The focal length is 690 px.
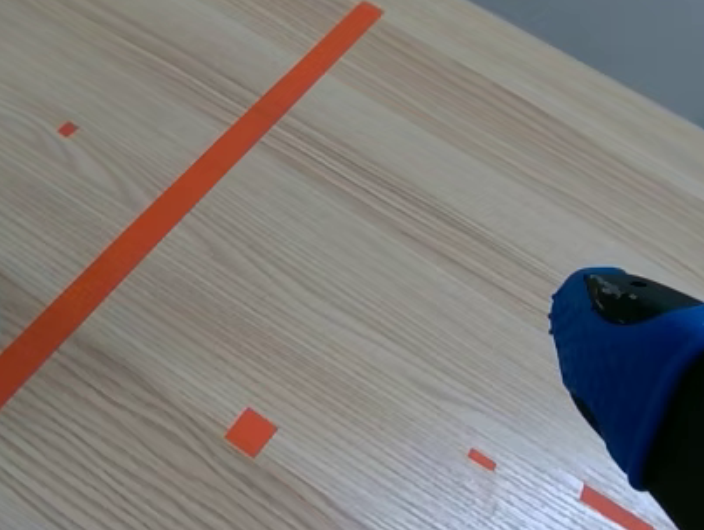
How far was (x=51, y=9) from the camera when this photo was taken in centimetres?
45.5

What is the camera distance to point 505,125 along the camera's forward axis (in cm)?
48.6

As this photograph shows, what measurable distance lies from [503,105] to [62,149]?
0.985 feet

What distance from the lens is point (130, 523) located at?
0.306 m

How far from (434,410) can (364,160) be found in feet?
0.552

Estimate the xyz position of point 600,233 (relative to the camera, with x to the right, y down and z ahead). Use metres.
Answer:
(0.162, -0.021, 0.452)

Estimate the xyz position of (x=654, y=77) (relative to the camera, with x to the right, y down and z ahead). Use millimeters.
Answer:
(599, -371, 1364)

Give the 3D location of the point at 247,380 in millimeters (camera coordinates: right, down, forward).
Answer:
(-54, 60, 352)

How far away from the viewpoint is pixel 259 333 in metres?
0.367

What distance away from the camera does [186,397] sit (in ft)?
1.119

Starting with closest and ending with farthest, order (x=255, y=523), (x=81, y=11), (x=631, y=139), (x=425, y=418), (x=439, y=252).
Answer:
(x=255, y=523), (x=425, y=418), (x=439, y=252), (x=81, y=11), (x=631, y=139)

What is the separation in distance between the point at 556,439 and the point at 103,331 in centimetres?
24.7

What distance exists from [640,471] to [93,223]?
34.2 cm

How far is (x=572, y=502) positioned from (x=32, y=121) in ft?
1.232

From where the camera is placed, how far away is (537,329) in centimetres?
40.5

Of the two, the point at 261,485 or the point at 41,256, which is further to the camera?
the point at 41,256

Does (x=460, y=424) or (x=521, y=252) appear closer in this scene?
(x=460, y=424)

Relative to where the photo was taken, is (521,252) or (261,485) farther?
(521,252)

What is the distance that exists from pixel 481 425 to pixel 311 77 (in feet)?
0.846

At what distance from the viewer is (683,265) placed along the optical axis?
45.3cm

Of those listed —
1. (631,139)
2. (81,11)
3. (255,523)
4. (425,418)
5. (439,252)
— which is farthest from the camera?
(631,139)

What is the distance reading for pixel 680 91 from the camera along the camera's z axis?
1.408m

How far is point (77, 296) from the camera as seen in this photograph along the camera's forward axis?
0.356 meters
